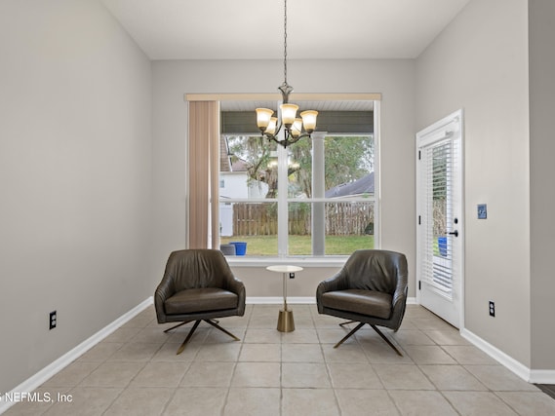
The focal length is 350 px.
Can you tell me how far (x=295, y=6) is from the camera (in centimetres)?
343

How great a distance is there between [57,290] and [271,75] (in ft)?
11.4

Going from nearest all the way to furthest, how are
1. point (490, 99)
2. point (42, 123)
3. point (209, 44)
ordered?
point (42, 123)
point (490, 99)
point (209, 44)

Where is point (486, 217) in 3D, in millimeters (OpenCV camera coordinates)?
(1816, 85, 3058)

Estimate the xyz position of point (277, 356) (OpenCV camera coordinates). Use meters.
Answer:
(0.00, 1.25, 2.96)

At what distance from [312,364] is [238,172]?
9.12 ft

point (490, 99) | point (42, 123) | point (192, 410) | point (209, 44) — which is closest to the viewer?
point (192, 410)

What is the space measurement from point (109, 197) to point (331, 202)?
272 cm

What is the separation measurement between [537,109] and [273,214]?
10.1 feet

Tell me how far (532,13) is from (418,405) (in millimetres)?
2849

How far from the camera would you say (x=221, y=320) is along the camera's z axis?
395 cm

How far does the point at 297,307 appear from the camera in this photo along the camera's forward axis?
176 inches

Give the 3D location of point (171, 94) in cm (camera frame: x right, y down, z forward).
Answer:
(-141, -151, 467)

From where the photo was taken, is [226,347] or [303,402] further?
[226,347]

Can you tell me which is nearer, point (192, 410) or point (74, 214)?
point (192, 410)

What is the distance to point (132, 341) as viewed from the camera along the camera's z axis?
3309 mm

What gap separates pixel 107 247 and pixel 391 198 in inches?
134

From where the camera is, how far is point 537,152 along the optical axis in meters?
2.52

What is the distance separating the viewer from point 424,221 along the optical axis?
4337 millimetres

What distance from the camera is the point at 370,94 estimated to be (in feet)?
15.2

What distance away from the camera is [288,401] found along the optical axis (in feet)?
7.42

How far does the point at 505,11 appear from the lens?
282 cm

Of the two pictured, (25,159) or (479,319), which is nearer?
(25,159)
